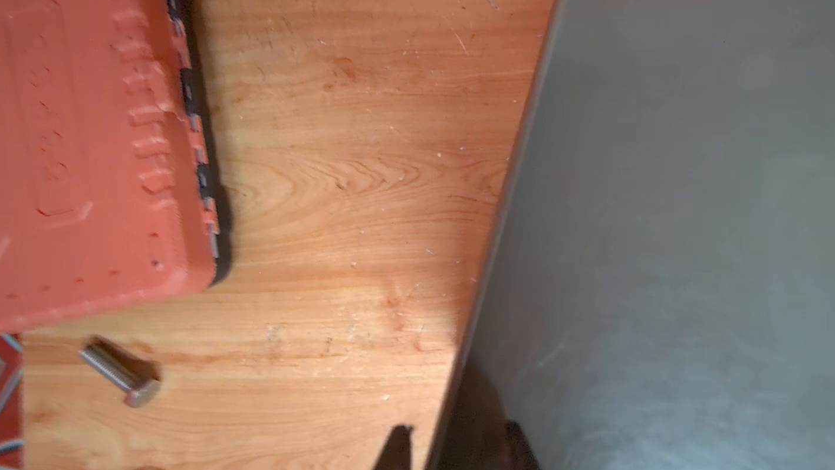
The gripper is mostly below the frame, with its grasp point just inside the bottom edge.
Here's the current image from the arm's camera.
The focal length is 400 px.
Quick sanity check: is the orange case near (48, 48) closer than 70 cm to the end effector tips?
(a) No
(b) Yes
-> (b)
Is the bolt left or right of the robot hand?
(a) right
(b) left
-> (b)
What's the approach-axis offset to the bolt from the fingertips?
(a) 16.0 cm
(b) 34.3 cm
-> (a)
